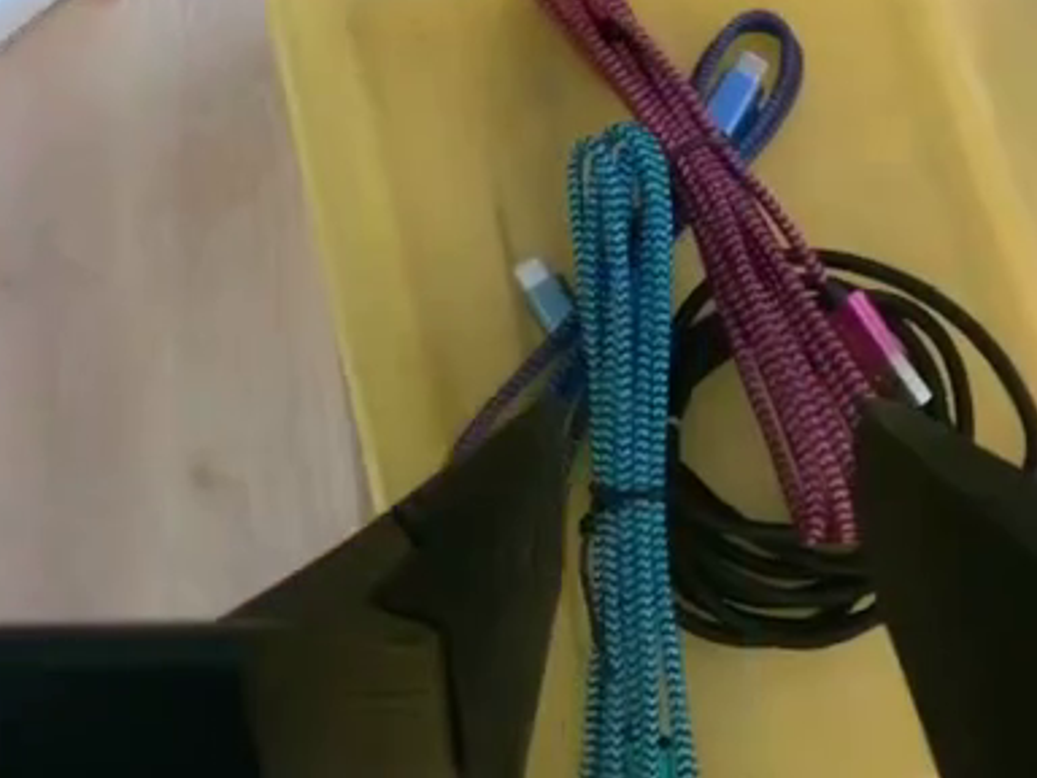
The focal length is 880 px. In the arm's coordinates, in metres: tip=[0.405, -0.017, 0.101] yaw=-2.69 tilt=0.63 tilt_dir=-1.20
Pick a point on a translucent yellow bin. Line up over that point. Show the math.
Translucent yellow bin: pixel (1005, 152)
Where the gripper would land: (670, 488)
Error right in the image ≈ 0.096 m
Error up in the image ≈ 0.093 m
Image right, in the arm's axes = (cos(yaw), sin(yaw)) = (cos(-2.69), sin(-2.69)) = (-0.900, -0.436)
Image up, in the arm's axes = (-sin(yaw), cos(yaw)) = (0.436, -0.900)
Move = error right · image right + error up · image up = 0.096 · (-0.900, -0.436) + 0.093 · (0.436, -0.900) = (-0.046, -0.126) m
New position = tip + move = (0.405, -0.017) + (-0.046, -0.126) = (0.359, -0.143) m
Distance to move = √((-0.046)² + (-0.126)²) = 0.134 m
Lined up before moving (within 0.02 m)? 0.134 ≥ 0.02, so no
